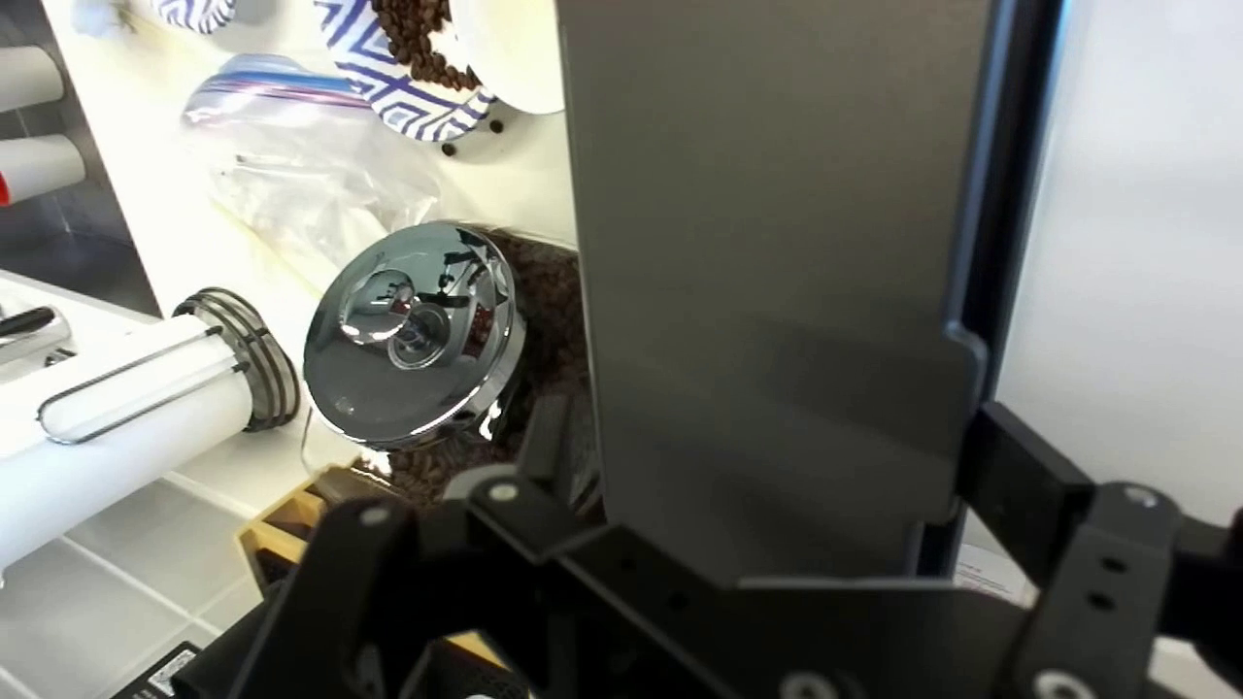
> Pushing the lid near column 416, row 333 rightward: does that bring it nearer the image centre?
yes
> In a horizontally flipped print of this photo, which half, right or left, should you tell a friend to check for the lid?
right
